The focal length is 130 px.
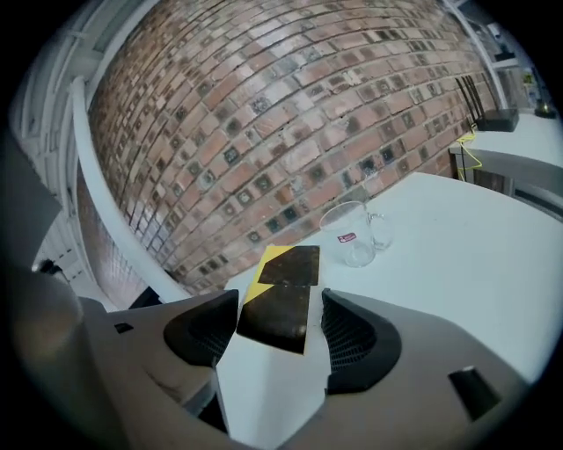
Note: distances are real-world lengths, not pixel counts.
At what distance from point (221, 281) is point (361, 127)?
87.8 cm

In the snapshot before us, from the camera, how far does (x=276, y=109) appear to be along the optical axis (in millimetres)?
321

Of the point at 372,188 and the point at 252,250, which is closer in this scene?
the point at 372,188

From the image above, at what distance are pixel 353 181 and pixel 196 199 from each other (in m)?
0.569

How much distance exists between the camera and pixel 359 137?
332 millimetres

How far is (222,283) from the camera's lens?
639mm

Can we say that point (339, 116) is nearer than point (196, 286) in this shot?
Yes

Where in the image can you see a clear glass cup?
[357,231]

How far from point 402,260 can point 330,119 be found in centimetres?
41.1

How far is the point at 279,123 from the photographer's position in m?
0.339

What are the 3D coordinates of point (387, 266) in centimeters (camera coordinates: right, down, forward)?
(19.8, 7.6, 20.6)

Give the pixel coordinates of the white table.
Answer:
(475,256)

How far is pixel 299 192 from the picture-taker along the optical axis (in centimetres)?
42.3

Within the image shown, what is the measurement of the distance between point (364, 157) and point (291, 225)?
0.334 m

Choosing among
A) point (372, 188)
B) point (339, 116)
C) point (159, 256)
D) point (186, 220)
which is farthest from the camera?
point (159, 256)

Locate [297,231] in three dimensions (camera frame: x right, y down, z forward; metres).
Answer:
(0.058, 0.019, 0.480)

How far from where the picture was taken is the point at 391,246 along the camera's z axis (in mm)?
232

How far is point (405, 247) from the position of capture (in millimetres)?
206

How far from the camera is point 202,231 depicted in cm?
51.7
